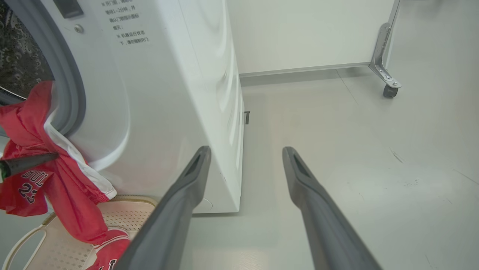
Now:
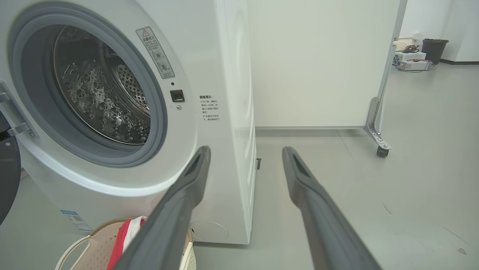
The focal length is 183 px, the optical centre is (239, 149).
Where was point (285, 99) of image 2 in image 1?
[274, 32]
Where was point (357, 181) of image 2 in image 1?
[361, 128]
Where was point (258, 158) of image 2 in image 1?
[246, 111]
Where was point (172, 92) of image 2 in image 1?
[57, 1]
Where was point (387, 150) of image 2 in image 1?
[396, 89]
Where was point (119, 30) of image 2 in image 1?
out of view
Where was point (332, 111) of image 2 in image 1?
[333, 44]
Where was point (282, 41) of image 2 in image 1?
out of view
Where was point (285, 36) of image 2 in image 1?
out of view
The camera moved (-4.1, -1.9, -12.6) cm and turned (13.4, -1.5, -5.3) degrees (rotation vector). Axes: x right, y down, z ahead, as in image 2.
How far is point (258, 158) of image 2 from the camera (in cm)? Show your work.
Same point in image 1: (246, 111)
Lens distortion: small
With the camera's turn undone = (246, 111) rotated by (-13.4, 1.5, 5.3) degrees = (252, 155)
Shift in x = 252 - 258 = -6 px, too small to triangulate
Depth ~ 96.6 cm
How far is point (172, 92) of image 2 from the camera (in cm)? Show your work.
Same point in image 1: (57, 1)
Lens distortion: too large to triangulate
Depth ~ 32.7 cm
